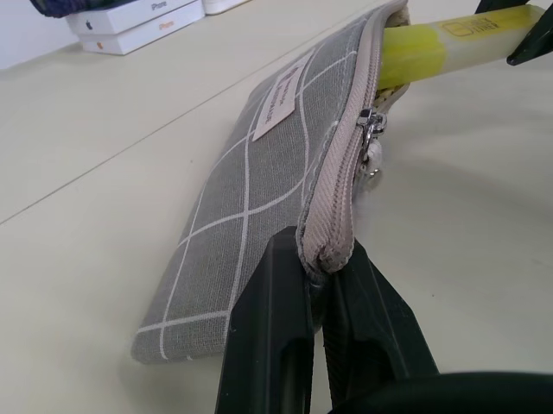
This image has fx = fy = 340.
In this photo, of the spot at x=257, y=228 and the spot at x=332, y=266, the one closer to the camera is the spot at x=332, y=266.
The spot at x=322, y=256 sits 7 cm from the camera.
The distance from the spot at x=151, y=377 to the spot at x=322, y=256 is 10 cm.
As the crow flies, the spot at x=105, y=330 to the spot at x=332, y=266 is 12 cm.
